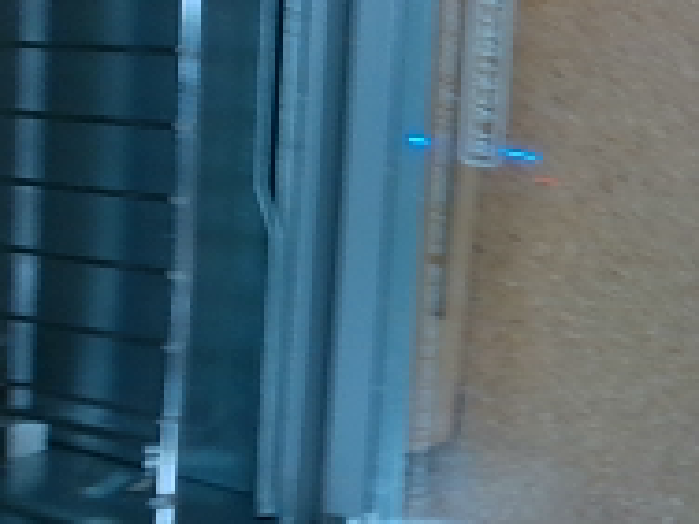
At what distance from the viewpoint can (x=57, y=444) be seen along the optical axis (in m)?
0.387

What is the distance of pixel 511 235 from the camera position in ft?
1.235

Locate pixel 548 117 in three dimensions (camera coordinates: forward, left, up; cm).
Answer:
(36.7, -6.5, 4.8)

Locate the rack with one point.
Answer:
[31,169]

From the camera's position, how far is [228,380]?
33.9 cm

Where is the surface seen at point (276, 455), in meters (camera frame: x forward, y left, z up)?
(0.328, 0.020, -0.055)

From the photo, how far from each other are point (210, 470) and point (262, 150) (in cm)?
10.0

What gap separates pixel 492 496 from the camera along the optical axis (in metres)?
0.384

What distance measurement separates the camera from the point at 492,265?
38.1 centimetres

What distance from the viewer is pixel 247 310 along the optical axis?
0.332 metres

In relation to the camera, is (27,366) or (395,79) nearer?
(395,79)

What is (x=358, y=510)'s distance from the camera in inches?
13.02

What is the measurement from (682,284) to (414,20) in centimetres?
11.5

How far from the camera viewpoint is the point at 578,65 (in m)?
0.360

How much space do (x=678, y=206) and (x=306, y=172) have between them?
0.116 m

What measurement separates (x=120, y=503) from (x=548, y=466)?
13.5 centimetres

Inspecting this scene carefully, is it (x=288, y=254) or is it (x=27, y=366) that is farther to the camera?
(x=27, y=366)
